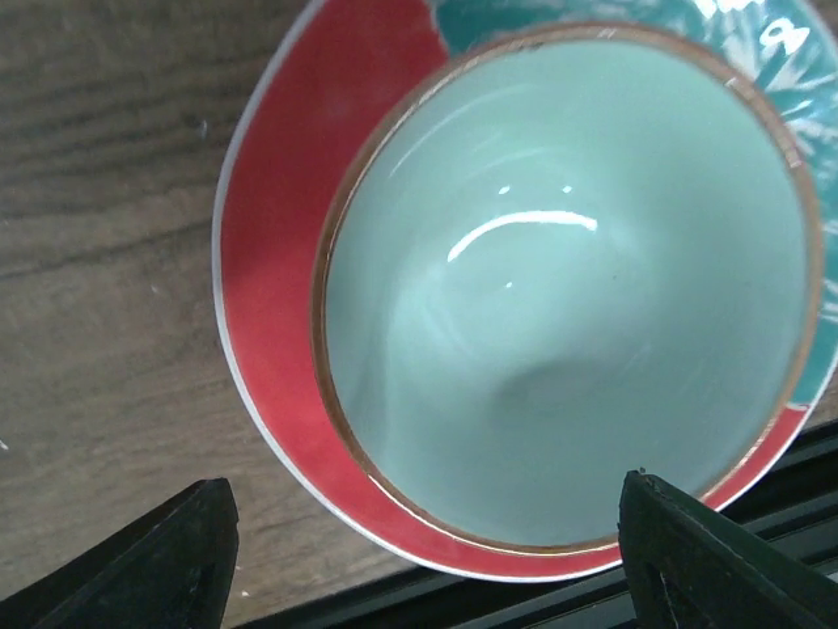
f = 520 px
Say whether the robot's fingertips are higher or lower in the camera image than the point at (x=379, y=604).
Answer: higher
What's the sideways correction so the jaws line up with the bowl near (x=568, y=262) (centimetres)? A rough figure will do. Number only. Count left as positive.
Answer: -5
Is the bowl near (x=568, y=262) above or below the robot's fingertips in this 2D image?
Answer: above
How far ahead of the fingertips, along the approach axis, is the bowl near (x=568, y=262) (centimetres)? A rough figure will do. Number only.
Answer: 10
